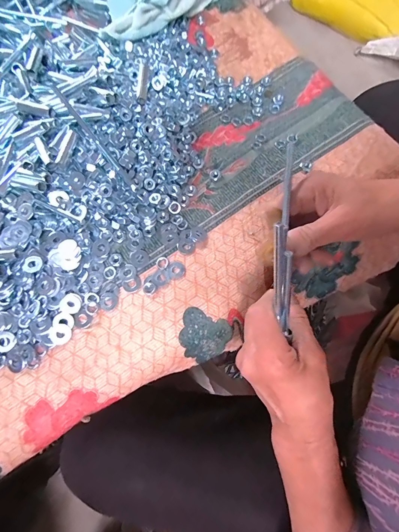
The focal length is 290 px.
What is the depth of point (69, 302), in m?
0.285
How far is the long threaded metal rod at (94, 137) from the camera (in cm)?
31.2
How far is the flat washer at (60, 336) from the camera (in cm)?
27.8
